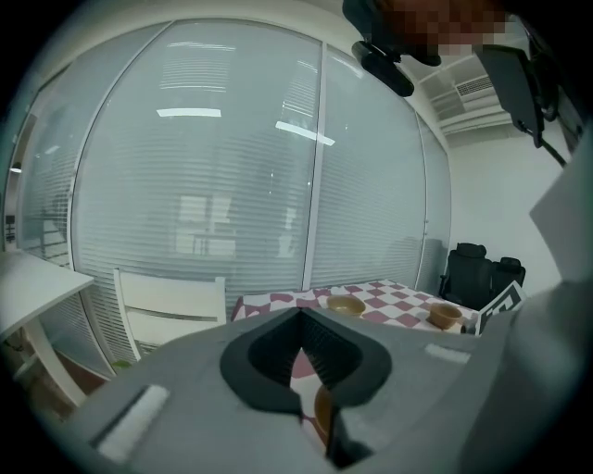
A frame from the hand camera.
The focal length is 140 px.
**how far is the spot at (309, 299) from the spot at (385, 287) in real life**
Roughly 420 millimetres.

**the depth at the spot at (348, 276)?**
Roughly 647 millimetres.

**I want to know how far the spot at (211, 143) is from the camera.**
Roughly 374 millimetres.

**How far from the camera would you say the spot at (385, 287) is?**
Roughly 602 millimetres.

**Camera distance of the spot at (245, 274)?**
Roughly 466 millimetres.

**distance camera the spot at (342, 273)**
Roughly 631 millimetres.

